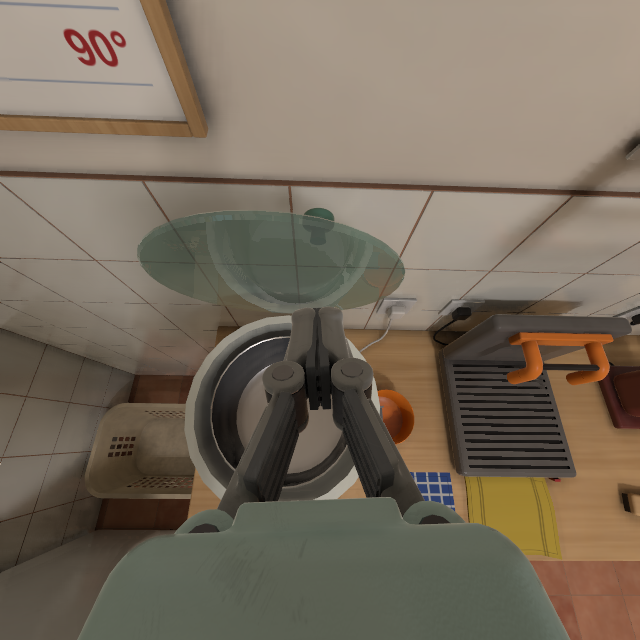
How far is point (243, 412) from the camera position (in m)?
0.661

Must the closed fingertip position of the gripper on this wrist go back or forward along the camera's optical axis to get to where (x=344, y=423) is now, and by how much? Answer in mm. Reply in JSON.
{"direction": "back", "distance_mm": 37}

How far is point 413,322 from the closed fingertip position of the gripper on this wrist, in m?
0.770

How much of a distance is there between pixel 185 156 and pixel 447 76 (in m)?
0.310

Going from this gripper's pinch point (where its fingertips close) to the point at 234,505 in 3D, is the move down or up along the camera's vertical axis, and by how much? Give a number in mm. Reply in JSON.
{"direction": "down", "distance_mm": 36}

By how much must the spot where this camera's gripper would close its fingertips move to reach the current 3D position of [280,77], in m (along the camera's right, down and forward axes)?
(-0.038, -0.252, 0.146)

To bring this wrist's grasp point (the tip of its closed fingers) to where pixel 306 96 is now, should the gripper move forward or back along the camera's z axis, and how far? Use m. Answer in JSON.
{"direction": "forward", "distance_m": 0.161}

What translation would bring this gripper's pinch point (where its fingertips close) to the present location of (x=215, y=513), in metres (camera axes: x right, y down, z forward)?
(-0.022, 0.032, -0.073)

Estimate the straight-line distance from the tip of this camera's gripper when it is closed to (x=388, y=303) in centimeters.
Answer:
60.4

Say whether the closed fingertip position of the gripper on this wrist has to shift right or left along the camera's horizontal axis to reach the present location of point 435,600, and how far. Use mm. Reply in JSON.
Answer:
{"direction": "right", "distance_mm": 17}

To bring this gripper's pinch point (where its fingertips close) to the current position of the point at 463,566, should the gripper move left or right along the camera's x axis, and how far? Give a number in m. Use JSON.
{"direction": "right", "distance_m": 0.023}

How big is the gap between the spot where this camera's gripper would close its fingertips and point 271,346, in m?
0.456

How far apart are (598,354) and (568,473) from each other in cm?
34.6

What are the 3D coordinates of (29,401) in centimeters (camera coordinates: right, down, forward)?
(-106.9, 30.0, 104.5)

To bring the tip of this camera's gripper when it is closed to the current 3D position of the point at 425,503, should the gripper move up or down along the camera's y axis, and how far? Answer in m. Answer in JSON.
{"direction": "down", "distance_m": 0.029}

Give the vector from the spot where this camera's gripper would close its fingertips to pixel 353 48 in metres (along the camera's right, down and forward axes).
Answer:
(0.031, -0.260, 0.124)

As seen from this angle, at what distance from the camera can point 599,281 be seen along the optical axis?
618 mm

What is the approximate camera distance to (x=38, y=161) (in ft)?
1.221

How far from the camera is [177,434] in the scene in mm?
1546

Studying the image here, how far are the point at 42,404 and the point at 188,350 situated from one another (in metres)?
0.570
